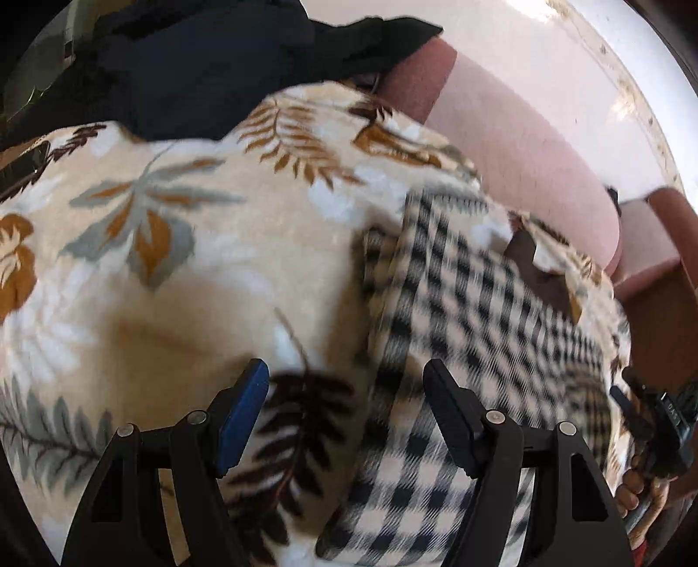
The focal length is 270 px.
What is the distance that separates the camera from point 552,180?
15.87 inches

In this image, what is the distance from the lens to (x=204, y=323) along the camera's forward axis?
0.13m

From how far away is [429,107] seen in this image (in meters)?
0.37

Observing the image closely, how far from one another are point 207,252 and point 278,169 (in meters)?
0.11

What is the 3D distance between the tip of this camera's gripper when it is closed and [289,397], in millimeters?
42

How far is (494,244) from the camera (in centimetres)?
33.8

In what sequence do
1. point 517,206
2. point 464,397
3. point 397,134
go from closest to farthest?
point 464,397 < point 397,134 < point 517,206

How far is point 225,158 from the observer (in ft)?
0.67

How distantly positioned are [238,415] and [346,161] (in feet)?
0.90

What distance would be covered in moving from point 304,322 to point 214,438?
11.1 cm

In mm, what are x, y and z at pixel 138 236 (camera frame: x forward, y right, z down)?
(137, -141, -37)

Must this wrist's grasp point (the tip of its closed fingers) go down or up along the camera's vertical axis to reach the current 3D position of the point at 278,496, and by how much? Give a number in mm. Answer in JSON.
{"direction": "down", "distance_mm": 75}

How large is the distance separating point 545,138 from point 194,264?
0.62m

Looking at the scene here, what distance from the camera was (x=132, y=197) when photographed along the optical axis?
0.490ft

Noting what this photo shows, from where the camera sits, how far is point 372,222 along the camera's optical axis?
9.75 inches

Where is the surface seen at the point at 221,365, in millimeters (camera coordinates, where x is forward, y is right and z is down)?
(125, -65, 38)

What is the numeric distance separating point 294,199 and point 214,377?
15.7 centimetres

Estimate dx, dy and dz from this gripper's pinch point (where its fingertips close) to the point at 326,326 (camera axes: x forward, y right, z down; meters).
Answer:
(0.047, -0.013, -0.012)

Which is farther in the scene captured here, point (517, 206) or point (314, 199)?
point (517, 206)

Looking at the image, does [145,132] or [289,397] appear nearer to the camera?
[289,397]

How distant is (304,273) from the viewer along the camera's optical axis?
0.621 ft

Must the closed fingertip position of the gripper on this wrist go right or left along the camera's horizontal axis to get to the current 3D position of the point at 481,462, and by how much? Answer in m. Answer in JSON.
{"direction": "right", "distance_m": 0.038}

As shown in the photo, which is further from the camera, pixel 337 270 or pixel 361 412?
pixel 337 270

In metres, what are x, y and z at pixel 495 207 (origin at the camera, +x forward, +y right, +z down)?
(0.423, 0.273, -0.155)

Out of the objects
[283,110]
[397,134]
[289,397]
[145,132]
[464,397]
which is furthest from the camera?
[397,134]

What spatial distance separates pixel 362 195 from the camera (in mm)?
261

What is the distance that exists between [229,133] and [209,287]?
0.19m
